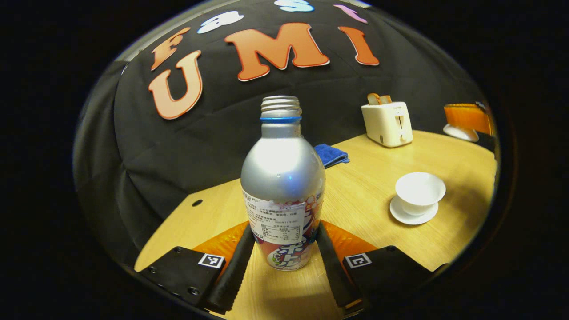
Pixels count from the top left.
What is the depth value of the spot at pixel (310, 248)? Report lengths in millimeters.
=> 113 mm
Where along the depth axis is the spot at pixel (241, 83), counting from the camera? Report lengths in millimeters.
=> 402 mm
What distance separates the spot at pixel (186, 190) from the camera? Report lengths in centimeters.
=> 54.6 cm
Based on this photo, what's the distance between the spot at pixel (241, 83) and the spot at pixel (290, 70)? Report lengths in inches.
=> 7.3 in
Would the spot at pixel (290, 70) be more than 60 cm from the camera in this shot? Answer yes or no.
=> no
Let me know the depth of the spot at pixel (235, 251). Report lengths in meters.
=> 0.081 m
